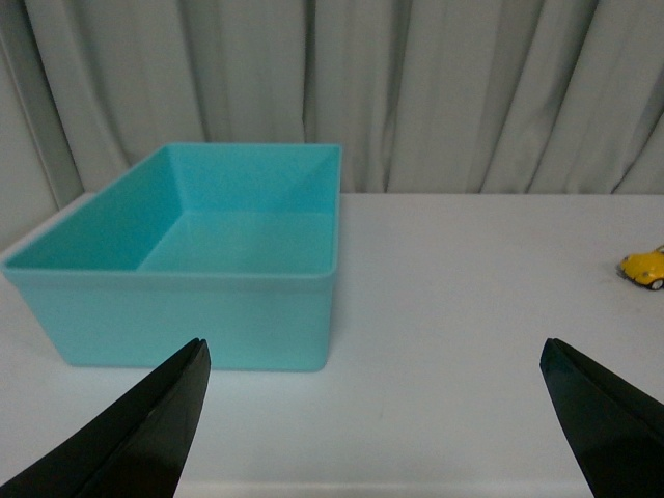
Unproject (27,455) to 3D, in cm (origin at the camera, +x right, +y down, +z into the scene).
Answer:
(-21.8, 14.4, 29.4)

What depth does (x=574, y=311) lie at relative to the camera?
456 mm

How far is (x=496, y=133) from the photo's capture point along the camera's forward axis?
2.010 feet

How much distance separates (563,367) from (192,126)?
588 millimetres

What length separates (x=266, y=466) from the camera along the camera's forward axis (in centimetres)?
28.9

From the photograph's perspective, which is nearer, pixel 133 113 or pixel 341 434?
pixel 341 434

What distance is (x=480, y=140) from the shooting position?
2.034 ft

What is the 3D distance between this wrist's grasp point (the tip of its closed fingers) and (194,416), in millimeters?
43

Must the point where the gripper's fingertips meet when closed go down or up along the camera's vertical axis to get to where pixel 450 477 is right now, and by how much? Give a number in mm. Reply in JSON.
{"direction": "down", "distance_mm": 134}

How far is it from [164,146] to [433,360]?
0.433 metres

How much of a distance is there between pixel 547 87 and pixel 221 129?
1.529 ft

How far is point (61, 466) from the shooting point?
0.062 m

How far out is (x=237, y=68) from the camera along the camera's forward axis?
0.553 metres

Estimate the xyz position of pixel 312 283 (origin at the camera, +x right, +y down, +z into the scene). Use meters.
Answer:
(-0.013, 0.019, 0.281)

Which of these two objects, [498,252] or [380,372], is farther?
[498,252]

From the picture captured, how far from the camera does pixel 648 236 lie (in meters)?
0.606

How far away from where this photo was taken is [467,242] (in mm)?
578

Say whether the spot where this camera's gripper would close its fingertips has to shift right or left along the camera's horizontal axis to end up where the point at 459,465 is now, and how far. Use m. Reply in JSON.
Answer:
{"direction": "right", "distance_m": 0.082}

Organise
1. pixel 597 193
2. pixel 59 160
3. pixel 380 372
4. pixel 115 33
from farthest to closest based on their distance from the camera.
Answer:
pixel 597 193 → pixel 59 160 → pixel 115 33 → pixel 380 372

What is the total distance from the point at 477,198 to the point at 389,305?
14.02 inches

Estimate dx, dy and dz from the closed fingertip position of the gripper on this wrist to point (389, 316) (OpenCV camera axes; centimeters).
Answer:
(5.1, 4.3, 33.1)

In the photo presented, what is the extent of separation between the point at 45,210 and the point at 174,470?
0.656 metres

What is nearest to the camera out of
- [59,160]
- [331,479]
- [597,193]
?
[331,479]

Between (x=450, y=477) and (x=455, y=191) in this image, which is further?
(x=455, y=191)

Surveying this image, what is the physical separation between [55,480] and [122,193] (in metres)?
0.456

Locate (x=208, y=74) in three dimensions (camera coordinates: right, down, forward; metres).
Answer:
(-0.171, -0.250, 0.569)

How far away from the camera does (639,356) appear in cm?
39.9
